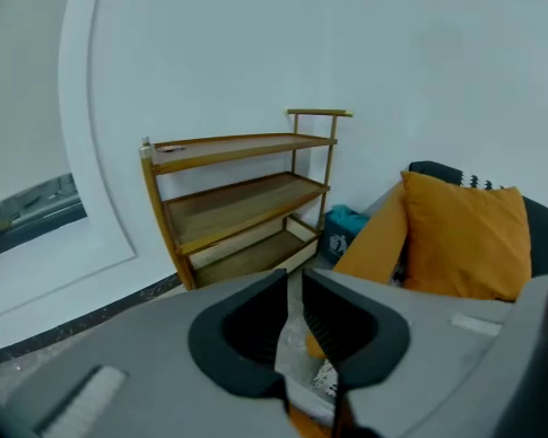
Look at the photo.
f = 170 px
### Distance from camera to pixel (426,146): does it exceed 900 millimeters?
Nope.

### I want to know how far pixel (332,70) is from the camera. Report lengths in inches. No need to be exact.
25 inches.

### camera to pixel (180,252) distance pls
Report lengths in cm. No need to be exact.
44 centimeters.

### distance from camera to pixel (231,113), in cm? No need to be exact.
61 centimeters.

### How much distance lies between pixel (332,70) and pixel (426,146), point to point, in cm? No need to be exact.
61 centimeters.

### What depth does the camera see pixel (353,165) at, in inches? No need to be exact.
32 inches.

